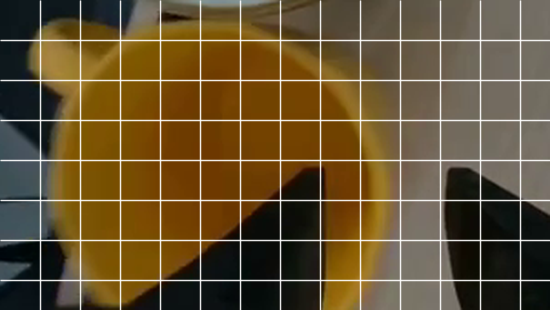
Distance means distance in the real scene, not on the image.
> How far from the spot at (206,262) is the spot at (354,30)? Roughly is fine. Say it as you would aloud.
six inches
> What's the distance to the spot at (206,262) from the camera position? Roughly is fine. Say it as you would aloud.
three inches
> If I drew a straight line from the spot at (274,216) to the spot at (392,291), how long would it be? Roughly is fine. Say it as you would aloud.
seven inches
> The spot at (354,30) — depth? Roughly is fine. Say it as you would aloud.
nine inches
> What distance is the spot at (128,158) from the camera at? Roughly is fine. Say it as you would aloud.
six inches
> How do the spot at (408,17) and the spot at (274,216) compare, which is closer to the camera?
the spot at (274,216)
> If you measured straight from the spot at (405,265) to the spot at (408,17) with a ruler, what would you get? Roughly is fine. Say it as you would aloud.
four inches
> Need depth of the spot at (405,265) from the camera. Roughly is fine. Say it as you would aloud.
nine inches
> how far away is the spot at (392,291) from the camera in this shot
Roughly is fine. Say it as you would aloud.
ten inches
